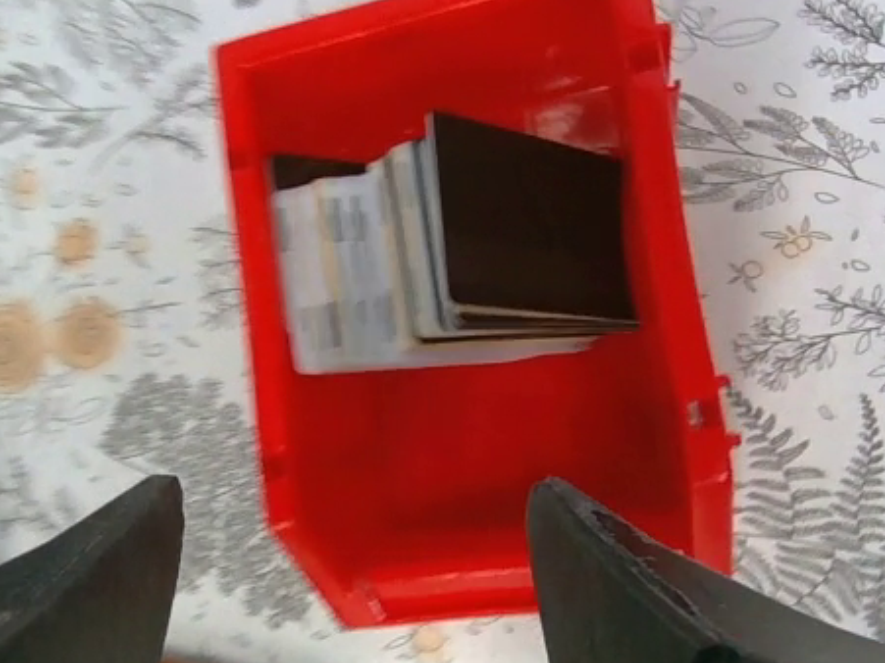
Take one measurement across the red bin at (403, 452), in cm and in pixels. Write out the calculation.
Physical span ≈ 11.6 cm
Edges: (248, 322), (688, 252)
Apparent span = √((688 − 248)² + (322 − 252)²) = 446 px
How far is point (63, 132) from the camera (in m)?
0.355
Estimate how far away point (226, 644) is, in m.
0.325
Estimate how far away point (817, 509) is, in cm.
26.2
